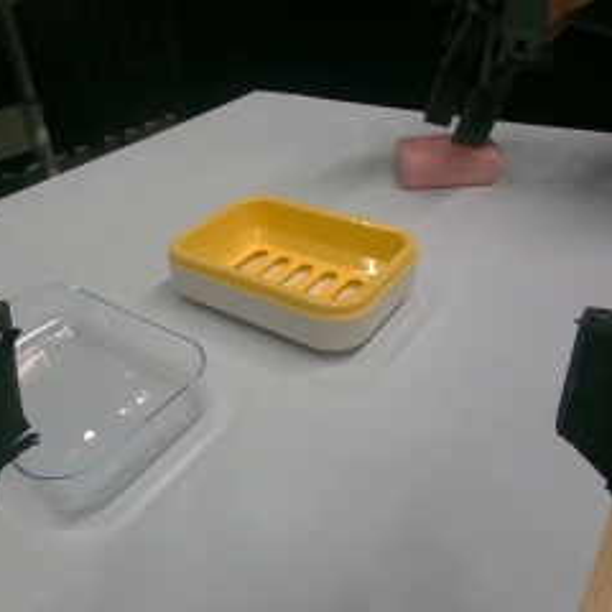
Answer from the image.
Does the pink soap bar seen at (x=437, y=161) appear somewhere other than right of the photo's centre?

no

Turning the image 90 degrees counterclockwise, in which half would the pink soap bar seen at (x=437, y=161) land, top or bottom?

top

